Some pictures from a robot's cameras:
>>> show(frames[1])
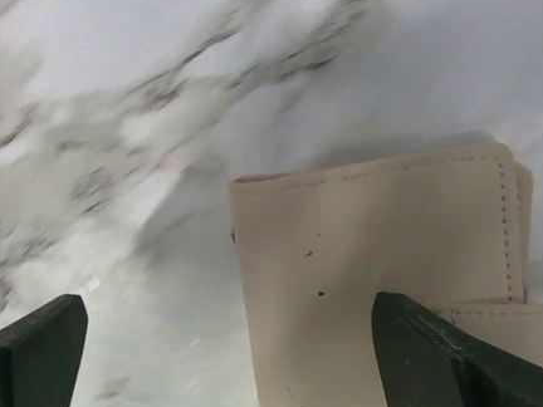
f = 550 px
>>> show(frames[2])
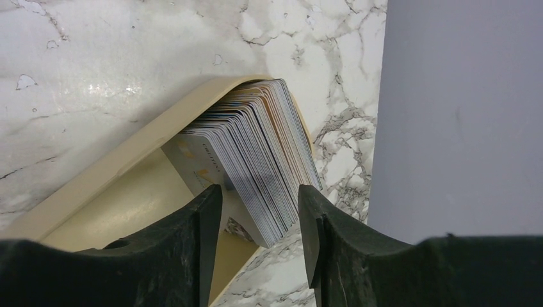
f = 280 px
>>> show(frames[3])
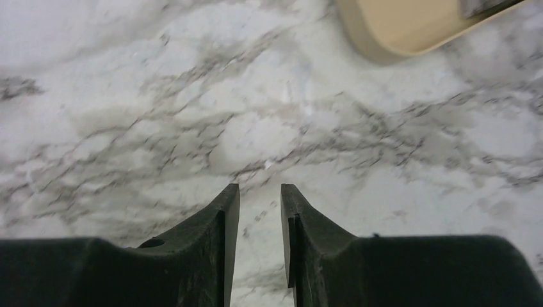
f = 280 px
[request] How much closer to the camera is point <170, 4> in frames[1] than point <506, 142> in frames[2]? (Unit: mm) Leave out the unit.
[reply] 128
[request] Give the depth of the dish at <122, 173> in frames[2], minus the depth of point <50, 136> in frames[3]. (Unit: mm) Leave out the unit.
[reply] -98
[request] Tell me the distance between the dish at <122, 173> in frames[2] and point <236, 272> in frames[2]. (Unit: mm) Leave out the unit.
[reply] 96
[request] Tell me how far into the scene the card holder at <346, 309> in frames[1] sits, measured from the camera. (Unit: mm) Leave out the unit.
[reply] 151
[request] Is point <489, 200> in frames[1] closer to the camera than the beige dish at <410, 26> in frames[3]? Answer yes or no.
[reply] Yes.
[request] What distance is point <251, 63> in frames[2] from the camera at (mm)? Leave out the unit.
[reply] 206
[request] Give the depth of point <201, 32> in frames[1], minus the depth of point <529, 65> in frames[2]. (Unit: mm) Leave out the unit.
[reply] -105
